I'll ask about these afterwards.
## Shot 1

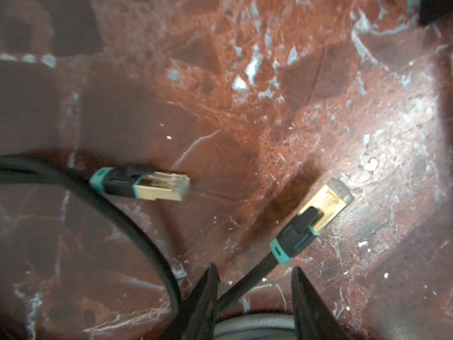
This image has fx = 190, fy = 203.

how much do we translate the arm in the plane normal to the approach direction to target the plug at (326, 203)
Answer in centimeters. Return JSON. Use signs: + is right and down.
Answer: {"right_cm": 3.2, "down_cm": -3.9}
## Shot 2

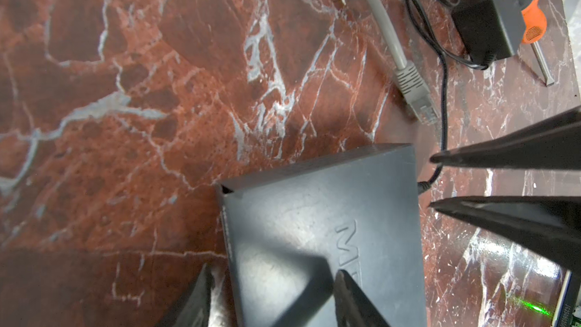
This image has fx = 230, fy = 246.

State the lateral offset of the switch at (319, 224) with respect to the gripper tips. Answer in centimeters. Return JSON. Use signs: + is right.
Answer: {"right_cm": 2.0}
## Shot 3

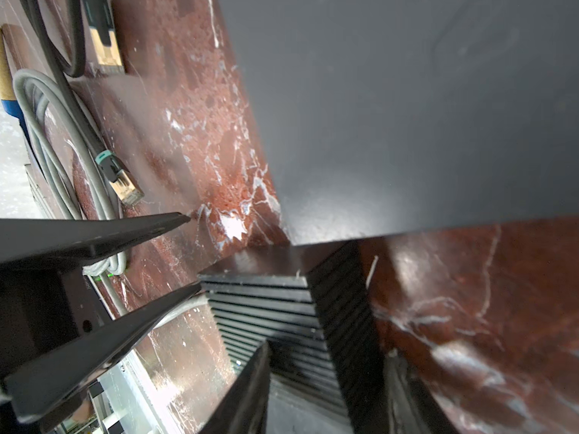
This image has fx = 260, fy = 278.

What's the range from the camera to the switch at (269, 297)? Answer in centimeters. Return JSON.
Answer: {"result_cm": 8.6}
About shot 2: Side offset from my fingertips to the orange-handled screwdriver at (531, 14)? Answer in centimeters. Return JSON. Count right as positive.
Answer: {"right_cm": 22.7}
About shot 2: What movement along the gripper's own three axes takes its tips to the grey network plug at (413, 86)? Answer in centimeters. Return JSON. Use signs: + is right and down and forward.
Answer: {"right_cm": 8.8, "down_cm": -5.6, "forward_cm": 8.1}
